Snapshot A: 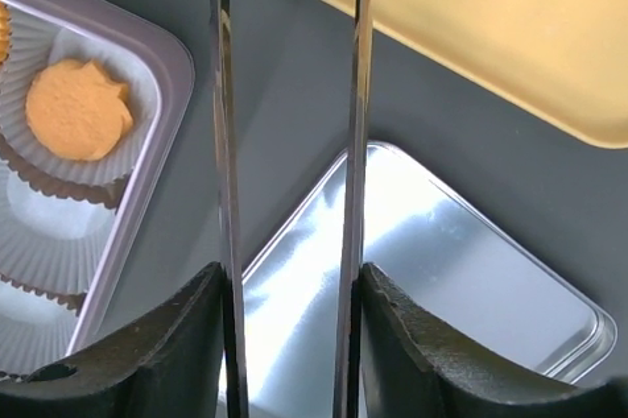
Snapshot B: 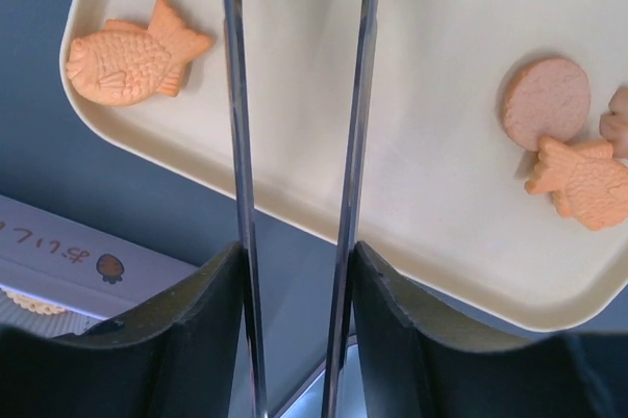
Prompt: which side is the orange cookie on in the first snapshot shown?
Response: left

